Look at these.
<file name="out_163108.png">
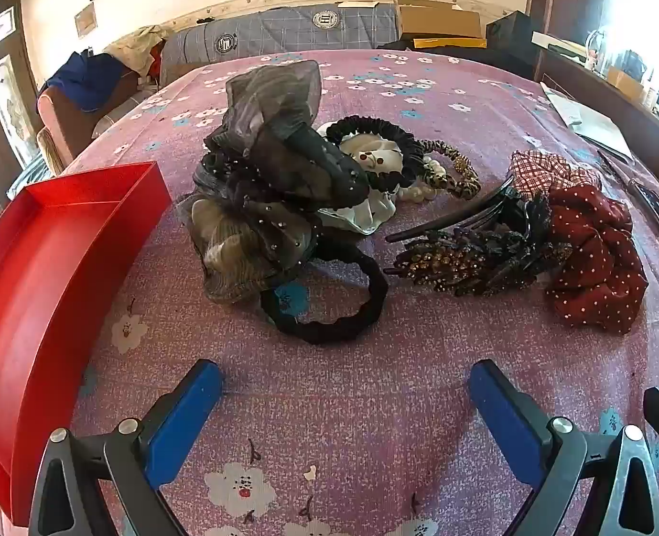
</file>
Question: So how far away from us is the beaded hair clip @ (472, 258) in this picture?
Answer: approx. 4.5 inches

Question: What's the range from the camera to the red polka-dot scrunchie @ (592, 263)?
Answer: approx. 4.0 inches

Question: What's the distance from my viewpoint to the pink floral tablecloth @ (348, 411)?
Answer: approx. 4.0 inches

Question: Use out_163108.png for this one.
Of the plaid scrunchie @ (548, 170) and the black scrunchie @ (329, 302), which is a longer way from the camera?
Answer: the plaid scrunchie

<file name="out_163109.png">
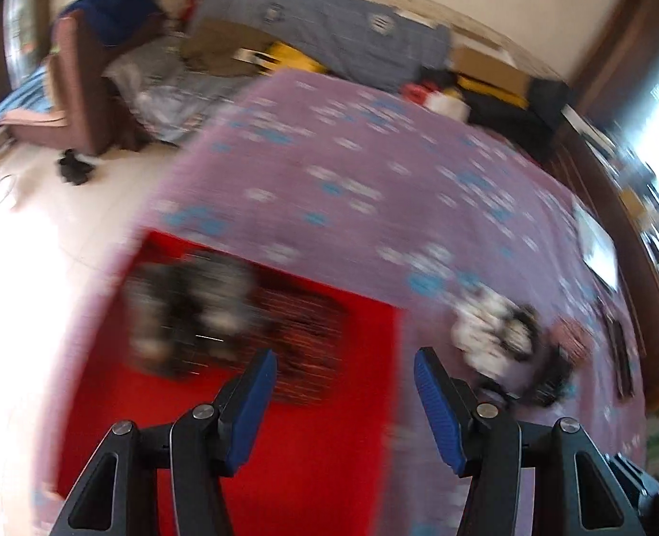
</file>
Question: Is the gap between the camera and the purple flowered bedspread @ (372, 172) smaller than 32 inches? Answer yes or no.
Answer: yes

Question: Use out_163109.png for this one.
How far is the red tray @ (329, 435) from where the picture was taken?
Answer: approx. 7.9 inches

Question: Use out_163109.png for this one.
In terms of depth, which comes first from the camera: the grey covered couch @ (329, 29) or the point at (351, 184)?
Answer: the point at (351, 184)

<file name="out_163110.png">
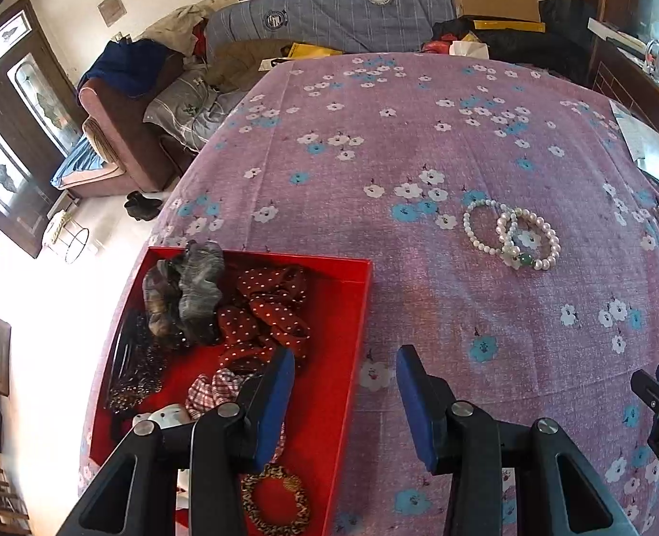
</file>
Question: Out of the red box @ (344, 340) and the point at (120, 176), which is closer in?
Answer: the red box @ (344, 340)

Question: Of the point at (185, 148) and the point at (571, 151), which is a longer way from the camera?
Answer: the point at (185, 148)

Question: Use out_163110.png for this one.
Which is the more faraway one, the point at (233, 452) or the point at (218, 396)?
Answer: the point at (218, 396)

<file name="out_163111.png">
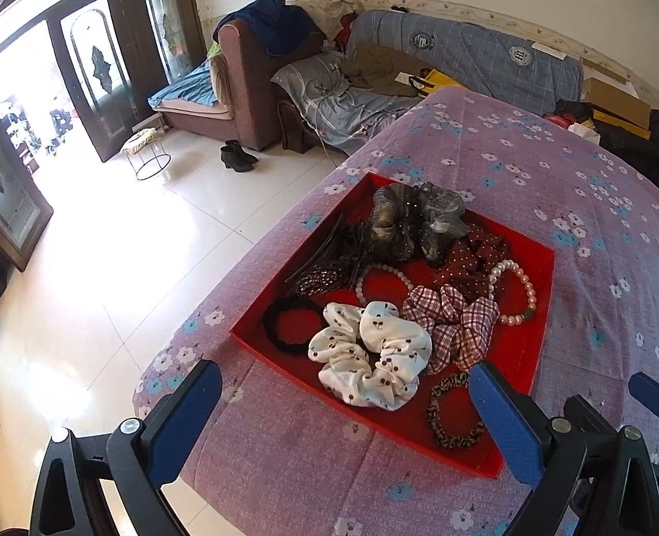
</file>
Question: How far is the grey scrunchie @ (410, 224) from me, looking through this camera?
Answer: approx. 10.7 inches

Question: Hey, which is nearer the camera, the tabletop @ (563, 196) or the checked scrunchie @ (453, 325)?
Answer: the checked scrunchie

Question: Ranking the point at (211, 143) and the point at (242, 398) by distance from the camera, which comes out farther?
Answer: the point at (211, 143)

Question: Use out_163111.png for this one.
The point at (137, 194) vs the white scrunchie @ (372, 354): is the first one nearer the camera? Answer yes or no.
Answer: no

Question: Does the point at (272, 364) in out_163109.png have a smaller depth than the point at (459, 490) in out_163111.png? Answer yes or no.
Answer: yes

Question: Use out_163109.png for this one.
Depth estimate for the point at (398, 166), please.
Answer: approx. 15.9 inches

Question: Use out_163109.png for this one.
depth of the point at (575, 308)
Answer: approx. 13.7 inches

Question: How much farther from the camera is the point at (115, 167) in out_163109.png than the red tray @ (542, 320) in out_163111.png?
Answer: 40.5 inches

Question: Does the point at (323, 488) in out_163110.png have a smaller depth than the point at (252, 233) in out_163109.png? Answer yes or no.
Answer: yes

